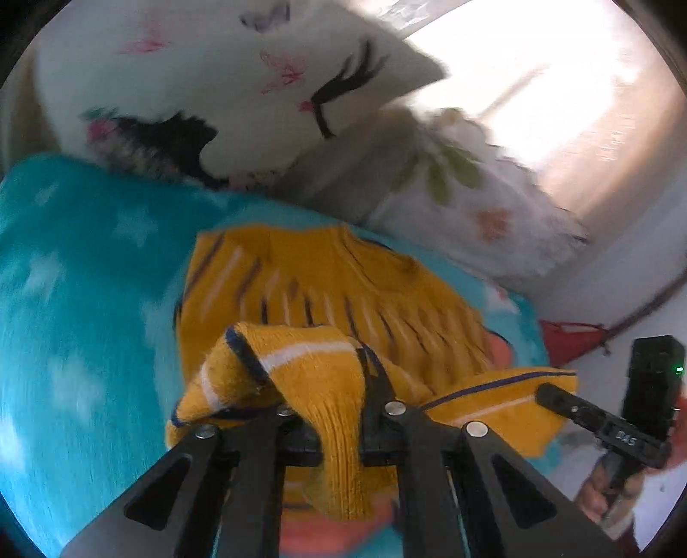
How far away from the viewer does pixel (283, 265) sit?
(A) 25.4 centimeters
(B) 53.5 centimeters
(A) 25.4 centimeters

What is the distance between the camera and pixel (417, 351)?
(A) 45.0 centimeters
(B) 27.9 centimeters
(B) 27.9 centimeters

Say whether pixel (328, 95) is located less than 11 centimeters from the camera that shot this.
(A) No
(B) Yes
(A) No

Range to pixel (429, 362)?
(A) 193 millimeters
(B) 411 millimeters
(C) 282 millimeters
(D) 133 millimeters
(C) 282 millimeters

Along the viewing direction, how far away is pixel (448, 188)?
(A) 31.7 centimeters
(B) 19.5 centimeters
(A) 31.7 centimeters

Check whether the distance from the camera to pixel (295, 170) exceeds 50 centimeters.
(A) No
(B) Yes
(A) No

